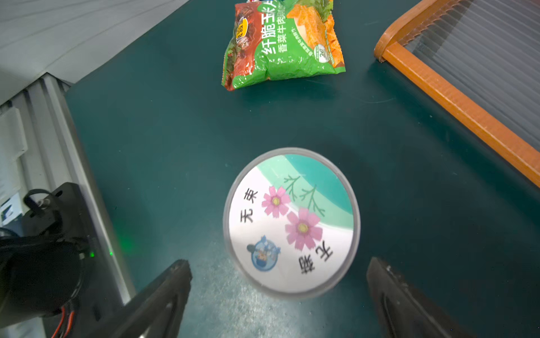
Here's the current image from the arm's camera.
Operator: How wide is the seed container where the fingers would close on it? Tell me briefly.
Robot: For the seed container, the width is 85 mm.
